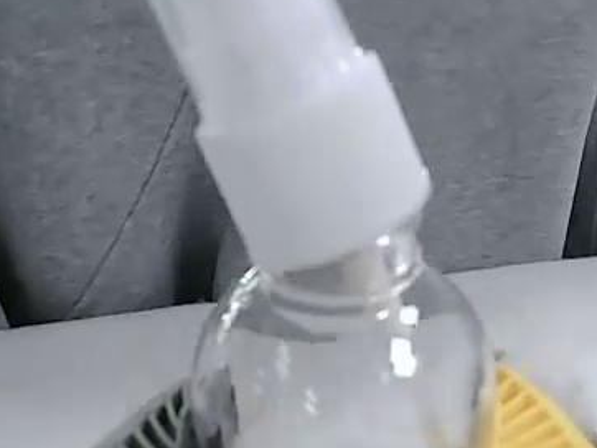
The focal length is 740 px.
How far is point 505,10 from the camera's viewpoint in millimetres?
375

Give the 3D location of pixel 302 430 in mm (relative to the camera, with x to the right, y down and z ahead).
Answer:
(1, 27, 97)

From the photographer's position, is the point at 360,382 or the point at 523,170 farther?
the point at 523,170

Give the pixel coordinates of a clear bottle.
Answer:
(337, 438)

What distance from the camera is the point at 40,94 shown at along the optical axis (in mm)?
363

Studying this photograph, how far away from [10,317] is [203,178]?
0.14m

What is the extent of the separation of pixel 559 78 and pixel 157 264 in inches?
9.45

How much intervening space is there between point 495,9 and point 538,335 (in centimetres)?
16.8

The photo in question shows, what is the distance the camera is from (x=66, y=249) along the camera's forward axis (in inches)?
15.86

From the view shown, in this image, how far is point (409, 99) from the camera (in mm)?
379

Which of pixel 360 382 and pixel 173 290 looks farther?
pixel 173 290

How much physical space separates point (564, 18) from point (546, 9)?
1.2 cm

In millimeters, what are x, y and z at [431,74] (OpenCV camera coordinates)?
(67, -75, 376)

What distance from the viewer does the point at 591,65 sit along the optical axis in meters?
0.40

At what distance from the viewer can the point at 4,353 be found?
381mm

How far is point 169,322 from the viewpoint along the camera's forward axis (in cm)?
39.9

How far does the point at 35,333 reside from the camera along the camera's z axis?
39.5 centimetres
